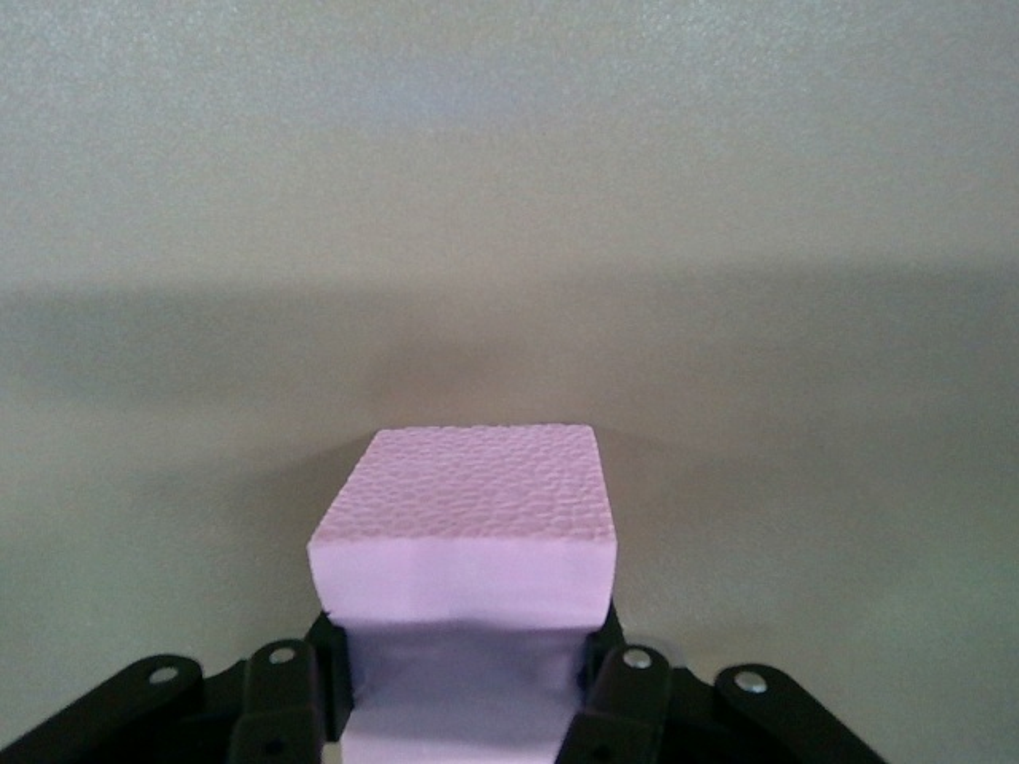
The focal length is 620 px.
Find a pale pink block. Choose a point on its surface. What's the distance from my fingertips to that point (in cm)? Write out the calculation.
Where the fingertips would meet: pixel (475, 622), depth ~ 16.4 cm
Pale pink block: pixel (454, 524), depth ~ 12.0 cm
Ahead = object depth - fingertip depth = 12.0 - 16.4 = -4.4 cm
Right of the fingertips ~ -0.1 cm
Down from the fingertips ~ -3.6 cm
Distance = sqrt(ahead**2 + right**2 + down**2) = sqrt((-4.4)**2 + (-0.1)**2 + (-3.6)**2) = 5.7 cm
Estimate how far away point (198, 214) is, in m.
0.150
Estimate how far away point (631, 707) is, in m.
0.098
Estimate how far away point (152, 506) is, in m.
0.179
